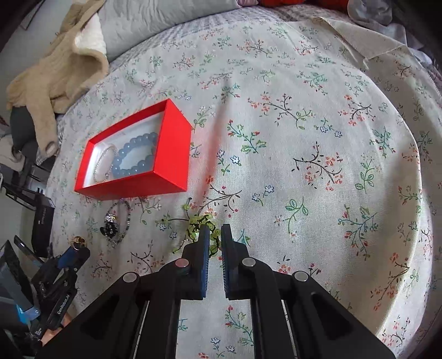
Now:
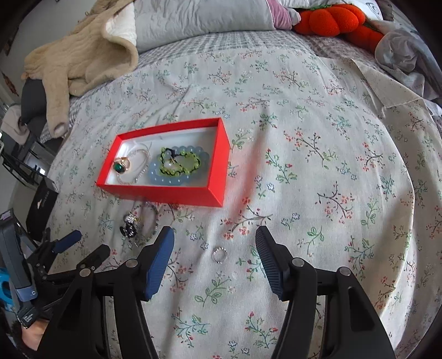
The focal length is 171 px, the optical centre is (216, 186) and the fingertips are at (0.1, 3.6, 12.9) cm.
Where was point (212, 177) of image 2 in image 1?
[159, 159]
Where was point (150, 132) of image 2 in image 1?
[114, 130]
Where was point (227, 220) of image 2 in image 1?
[192, 204]
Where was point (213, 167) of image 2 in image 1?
[159, 148]
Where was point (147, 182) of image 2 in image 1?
[111, 178]
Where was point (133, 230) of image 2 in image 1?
[112, 229]
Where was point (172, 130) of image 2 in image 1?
[131, 123]
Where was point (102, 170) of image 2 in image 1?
[78, 176]
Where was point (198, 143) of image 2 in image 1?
[153, 129]
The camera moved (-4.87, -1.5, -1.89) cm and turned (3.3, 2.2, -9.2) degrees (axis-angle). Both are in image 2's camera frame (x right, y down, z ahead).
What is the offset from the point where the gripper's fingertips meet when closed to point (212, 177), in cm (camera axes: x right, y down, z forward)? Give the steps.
Match in image 1: (159, 159)
Lens distortion: small
With the camera's turn undone = (159, 159) rotated by (-3.3, -2.2, 9.2) degrees = (156, 159)
Parallax in x = 156 - 212 = -56 px
Pixels from centre = 156 - 216 = -60 px
Depth = (focal length * move right - pixels from centre * move ahead) / parallax = (171 * (-4.87) - (-60) * (-1.89)) / (-56) = (-832.77 - 113.4) / (-56) = -946.17 / (-56) = 16.9 cm
Right of the camera = (x - centre x) * depth / focal length = (212 - 216) * 16.9 / 171 = -0.4 cm
Down from the camera = (y - centre y) * depth / focal length = (177 - 186) * 16.9 / 171 = -0.9 cm
From the fingertips = (right, down, depth) - fingertips = (-0.4, -0.9, 16.9) - (0.1, 3.6, 12.9) = (-0.5, -4.5, 4.0) cm
Between the fingers? no
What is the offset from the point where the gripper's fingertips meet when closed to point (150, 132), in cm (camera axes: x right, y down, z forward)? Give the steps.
Match in image 1: (114, 130)
Lens distortion: too large to triangulate
Depth by eye ≈ 22.8 cm
Right of the camera ≈ -9.7 cm
Down from the camera ≈ -8.0 cm
From the fingertips = (right, down, depth) - fingertips = (-9.7, -8.0, 22.8) - (0.1, 3.6, 12.9) = (-9.8, -11.6, 9.9) cm
Between the fingers? no
